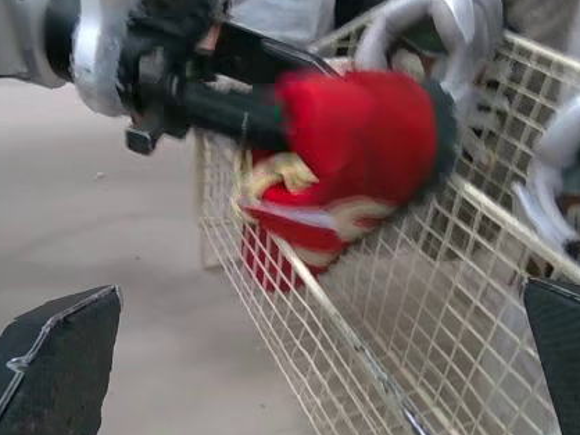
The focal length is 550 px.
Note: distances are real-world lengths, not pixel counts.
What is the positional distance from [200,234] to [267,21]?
55.0 centimetres

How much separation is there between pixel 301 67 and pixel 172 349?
0.169 metres

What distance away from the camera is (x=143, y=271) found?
0.358m

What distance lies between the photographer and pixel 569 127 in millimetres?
184

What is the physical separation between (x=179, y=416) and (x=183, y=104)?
0.154 m

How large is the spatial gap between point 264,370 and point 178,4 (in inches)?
7.51

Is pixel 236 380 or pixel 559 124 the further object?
pixel 236 380

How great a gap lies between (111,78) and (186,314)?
6.11 inches

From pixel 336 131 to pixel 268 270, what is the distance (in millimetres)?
105

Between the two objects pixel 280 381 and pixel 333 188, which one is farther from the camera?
pixel 280 381

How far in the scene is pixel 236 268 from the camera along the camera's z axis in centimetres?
36.4

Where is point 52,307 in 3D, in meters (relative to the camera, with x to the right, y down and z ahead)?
(-0.036, 0.014, 0.080)

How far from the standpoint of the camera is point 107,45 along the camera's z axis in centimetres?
22.4

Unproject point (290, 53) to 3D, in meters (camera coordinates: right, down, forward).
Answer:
(0.000, -0.077, 0.260)

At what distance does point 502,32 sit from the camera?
0.923ft

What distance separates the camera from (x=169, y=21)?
22.9 centimetres

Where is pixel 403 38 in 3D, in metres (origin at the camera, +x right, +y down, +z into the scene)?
(0.052, -0.083, 0.257)

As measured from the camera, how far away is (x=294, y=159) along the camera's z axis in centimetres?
21.9

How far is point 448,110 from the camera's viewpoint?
0.214m

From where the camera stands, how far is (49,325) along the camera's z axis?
0.240ft
